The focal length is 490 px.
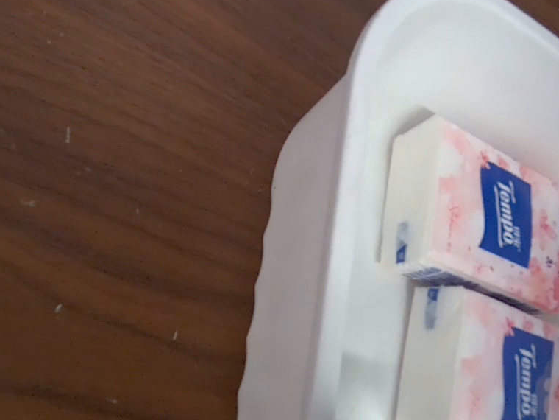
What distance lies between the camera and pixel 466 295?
16.7cm

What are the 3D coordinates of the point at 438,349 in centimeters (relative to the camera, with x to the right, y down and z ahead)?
(5.5, 4.6, 16.8)

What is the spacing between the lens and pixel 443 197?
17.3 centimetres

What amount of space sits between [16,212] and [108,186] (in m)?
0.025

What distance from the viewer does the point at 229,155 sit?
16.9cm

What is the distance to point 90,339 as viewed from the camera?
137mm

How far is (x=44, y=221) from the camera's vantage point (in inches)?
5.42

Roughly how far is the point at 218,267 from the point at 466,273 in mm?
87

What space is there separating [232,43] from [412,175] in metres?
0.078

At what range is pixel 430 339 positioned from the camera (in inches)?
6.77

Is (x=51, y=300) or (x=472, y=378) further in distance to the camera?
(x=472, y=378)

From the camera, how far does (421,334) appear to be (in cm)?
17.6

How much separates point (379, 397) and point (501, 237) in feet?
0.233

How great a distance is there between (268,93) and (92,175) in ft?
0.223

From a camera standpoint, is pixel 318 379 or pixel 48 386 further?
pixel 48 386

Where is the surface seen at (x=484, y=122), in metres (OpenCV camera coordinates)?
(0.078, -0.030, 0.189)

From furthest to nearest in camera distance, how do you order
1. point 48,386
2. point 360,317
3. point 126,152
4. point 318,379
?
1. point 360,317
2. point 126,152
3. point 48,386
4. point 318,379

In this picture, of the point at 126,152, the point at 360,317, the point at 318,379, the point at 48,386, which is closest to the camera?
the point at 318,379

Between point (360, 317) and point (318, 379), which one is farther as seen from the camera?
point (360, 317)

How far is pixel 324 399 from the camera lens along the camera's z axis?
0.098 metres

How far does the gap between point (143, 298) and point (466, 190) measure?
0.384 feet

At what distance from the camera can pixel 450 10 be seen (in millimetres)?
148

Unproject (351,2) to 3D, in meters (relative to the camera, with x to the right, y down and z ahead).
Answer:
(0.030, -0.079, 0.211)
